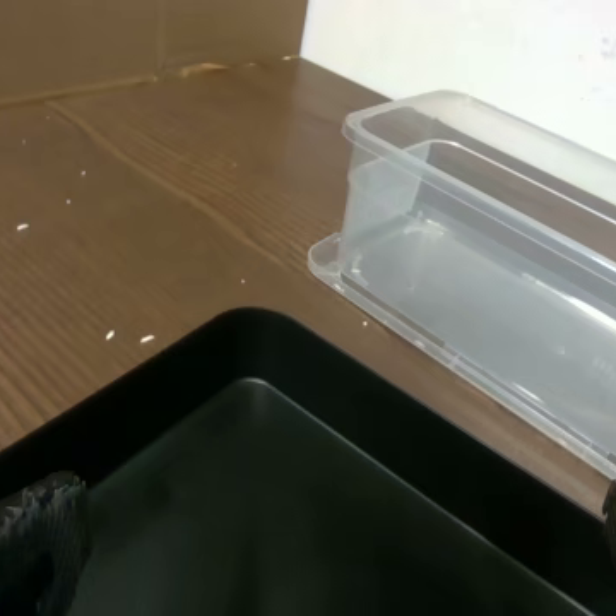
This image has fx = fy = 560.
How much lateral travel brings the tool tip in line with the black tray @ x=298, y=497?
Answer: left by 0.021 meters
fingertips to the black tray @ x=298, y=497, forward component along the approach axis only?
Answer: 0.108 meters
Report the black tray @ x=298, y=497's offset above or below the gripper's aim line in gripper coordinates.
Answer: down by 0.106 meters
